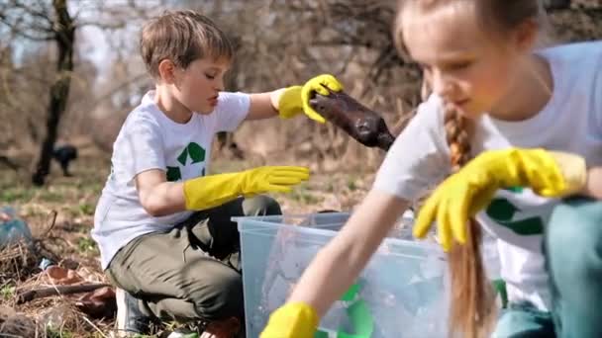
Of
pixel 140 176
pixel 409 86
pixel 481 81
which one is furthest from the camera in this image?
pixel 409 86

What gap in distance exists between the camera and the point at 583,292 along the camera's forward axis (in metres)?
1.29

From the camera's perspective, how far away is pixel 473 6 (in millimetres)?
1263

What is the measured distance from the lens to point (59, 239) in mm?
3330

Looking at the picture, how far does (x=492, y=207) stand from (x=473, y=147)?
0.11 metres

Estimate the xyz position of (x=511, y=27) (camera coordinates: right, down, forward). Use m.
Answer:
(0.32, -0.22, 1.32)

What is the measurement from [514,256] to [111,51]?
6.07 meters

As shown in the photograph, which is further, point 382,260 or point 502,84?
point 382,260

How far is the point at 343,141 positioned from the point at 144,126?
472 centimetres

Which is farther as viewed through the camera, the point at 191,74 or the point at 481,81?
the point at 191,74

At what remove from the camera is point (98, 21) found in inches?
261

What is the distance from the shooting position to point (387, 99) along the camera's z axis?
21.9 ft

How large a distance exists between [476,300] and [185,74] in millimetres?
1177

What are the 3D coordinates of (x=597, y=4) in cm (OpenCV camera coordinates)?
(224, -124, 644)

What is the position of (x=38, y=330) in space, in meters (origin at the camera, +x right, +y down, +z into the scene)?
(-0.63, 0.39, 2.04)

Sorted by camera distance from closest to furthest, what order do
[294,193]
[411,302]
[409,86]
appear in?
1. [411,302]
2. [294,193]
3. [409,86]

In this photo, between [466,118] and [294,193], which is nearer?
[466,118]

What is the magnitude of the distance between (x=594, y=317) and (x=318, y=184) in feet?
14.9

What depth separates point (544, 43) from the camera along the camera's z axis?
4.79ft

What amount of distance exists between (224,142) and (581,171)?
232 inches

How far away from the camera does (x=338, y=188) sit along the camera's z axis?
5.25 m

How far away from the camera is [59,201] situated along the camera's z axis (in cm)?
561

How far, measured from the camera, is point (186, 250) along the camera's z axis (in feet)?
7.02
